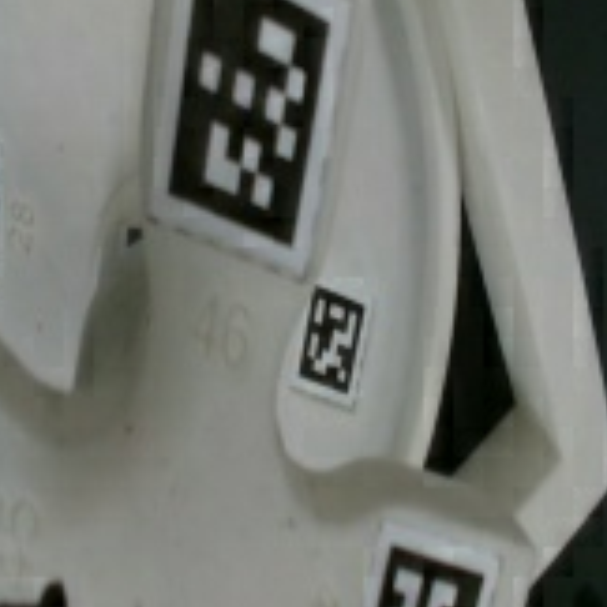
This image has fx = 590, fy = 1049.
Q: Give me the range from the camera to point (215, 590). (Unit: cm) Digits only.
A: 9.8
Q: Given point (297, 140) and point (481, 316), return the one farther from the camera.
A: point (481, 316)
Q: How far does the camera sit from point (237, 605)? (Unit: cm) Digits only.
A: 9.9
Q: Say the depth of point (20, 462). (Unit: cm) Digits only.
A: 8.6
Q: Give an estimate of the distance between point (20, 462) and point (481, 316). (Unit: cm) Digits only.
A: 18.2
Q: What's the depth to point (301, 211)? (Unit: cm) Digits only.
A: 9.1
